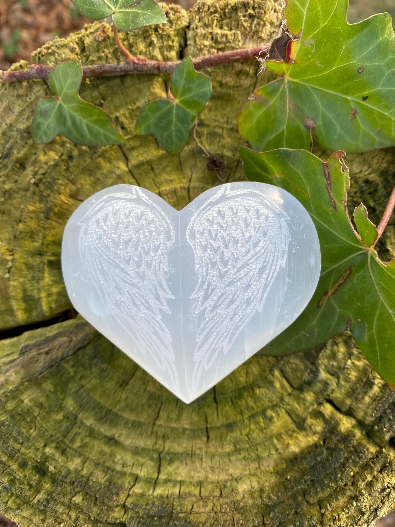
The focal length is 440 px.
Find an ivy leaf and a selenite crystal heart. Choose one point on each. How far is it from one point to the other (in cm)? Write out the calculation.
Ivy leaf: pixel (176, 108), depth ≈ 13.4 cm
Selenite crystal heart: pixel (190, 276), depth ≈ 12.7 cm
Offset in the image plane ≈ 5.2 cm
Depth offset = 13.4 - 12.7 = 0.7 cm
Total distance = √(offset in the image plane² + depth offset²) = √(5.2² + 0.7²) = 5.2 cm
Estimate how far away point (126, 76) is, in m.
0.142
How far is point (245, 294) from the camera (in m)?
0.127
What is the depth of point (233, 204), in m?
0.127
